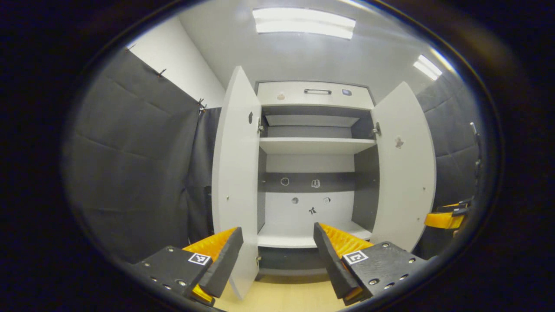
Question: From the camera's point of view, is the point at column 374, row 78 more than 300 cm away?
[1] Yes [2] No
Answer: 2

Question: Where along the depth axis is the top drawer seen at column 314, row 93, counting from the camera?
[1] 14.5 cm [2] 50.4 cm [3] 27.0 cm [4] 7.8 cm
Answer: 2

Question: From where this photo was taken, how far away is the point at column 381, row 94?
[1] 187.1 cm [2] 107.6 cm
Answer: 2

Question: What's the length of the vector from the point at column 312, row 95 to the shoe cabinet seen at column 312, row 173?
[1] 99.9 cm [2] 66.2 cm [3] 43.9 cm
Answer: 3

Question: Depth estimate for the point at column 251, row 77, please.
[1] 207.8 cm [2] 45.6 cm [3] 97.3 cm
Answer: 1

